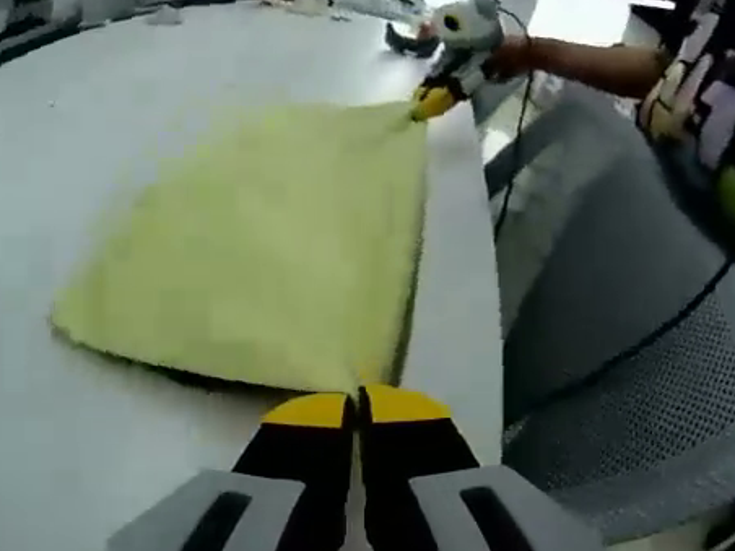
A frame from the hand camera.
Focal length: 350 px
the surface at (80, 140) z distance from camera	25.2 cm
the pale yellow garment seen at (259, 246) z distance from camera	20.9 cm
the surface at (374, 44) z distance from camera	82.5 cm
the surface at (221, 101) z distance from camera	36.7 cm
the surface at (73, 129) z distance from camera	26.0 cm
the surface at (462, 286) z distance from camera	25.2 cm
